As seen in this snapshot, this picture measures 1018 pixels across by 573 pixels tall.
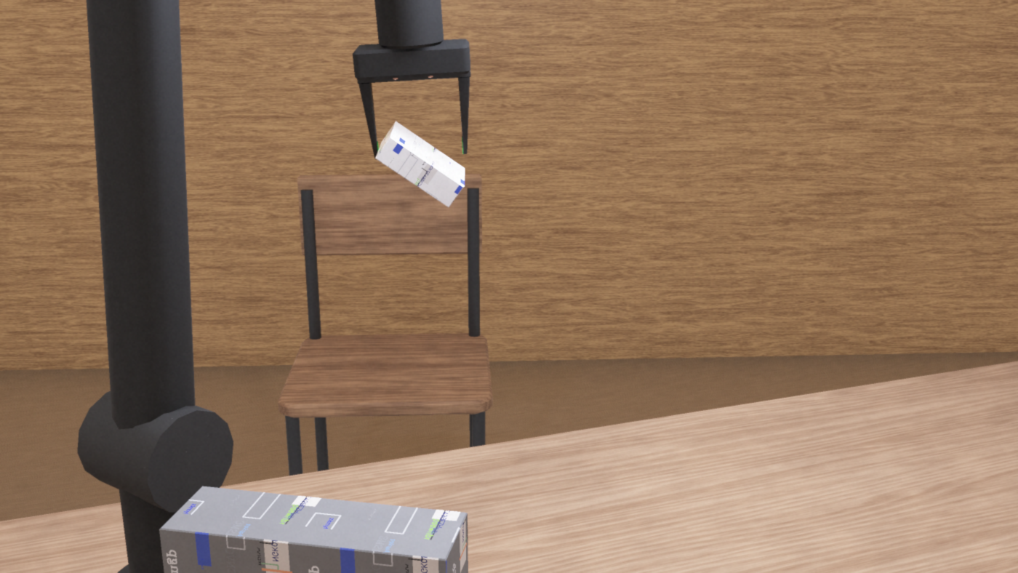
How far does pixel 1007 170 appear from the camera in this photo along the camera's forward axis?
11.163ft

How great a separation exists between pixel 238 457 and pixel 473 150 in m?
1.23

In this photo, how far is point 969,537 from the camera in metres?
0.97

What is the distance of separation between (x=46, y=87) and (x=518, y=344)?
1743 millimetres

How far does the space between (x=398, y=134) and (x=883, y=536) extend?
2.020 feet

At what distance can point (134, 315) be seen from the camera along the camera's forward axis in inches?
29.13

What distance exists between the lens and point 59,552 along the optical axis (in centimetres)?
93.7

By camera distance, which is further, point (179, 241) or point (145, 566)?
point (145, 566)

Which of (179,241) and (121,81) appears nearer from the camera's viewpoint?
(121,81)

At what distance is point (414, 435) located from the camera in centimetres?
293.3

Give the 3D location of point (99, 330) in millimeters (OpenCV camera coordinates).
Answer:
(-1389, 149, 3392)

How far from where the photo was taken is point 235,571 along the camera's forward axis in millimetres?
651

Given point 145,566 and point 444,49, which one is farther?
point 444,49

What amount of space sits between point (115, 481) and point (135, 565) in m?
0.08

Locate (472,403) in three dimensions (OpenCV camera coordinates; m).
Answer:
(-0.075, 0.237, 2.030)

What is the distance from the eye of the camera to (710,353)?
354.0 centimetres

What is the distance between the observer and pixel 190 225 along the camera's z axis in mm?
3304
